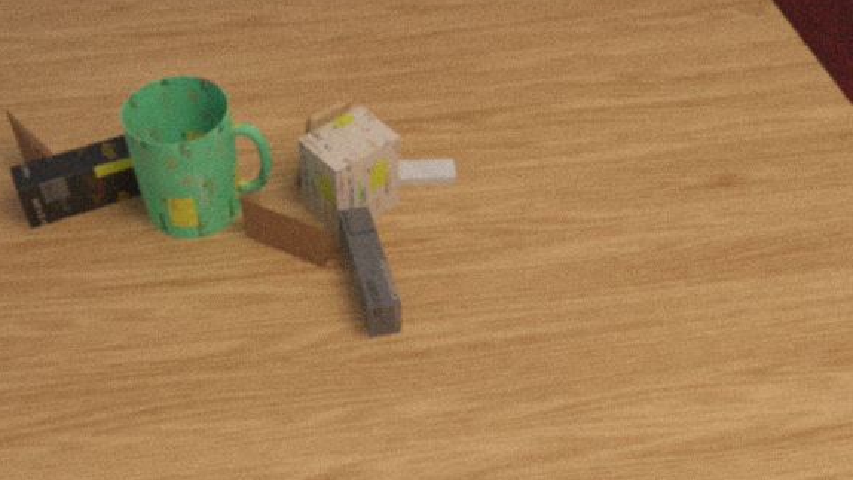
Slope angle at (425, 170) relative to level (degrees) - 1 deg
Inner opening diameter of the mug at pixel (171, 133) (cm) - 8.7 cm
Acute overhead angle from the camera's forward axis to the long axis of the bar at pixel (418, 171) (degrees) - 83 deg
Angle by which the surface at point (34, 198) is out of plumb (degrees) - 0 deg
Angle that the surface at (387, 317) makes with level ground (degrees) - 90 deg
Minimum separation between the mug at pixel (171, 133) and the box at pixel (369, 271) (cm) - 7.2 cm
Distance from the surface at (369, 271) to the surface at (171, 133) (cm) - 23.5 cm
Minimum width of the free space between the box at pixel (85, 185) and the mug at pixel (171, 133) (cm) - 0.6 cm
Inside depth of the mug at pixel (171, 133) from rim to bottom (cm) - 10.9 cm
